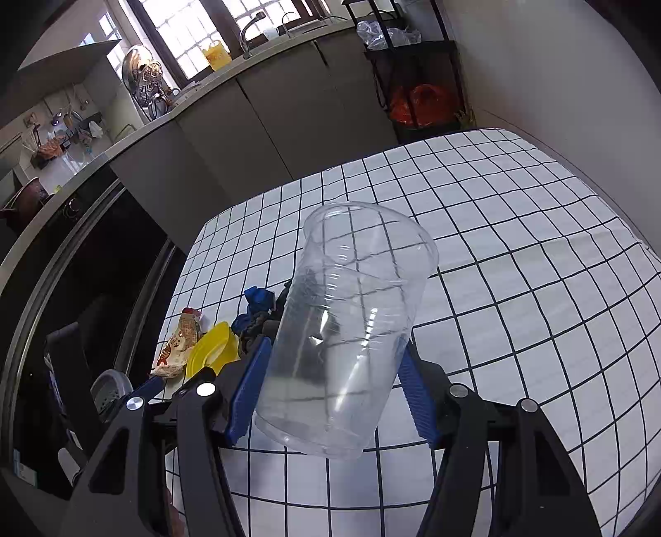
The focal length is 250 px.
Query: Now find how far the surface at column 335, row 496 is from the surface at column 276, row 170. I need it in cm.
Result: 122.7 cm
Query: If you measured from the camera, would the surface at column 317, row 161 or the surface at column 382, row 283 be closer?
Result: the surface at column 382, row 283
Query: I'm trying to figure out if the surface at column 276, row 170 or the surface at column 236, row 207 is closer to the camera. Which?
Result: the surface at column 236, row 207
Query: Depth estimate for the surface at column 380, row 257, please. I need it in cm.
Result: 10.8 cm
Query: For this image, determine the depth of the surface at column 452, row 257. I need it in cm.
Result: 23.1 cm
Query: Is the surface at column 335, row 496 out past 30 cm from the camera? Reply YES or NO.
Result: NO
